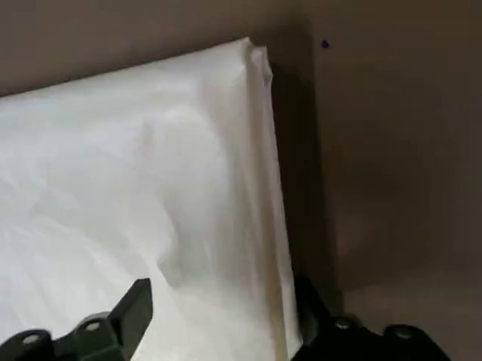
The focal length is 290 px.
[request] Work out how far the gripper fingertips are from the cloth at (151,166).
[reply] 7.4 centimeters
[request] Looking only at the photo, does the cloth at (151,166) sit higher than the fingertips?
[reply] yes
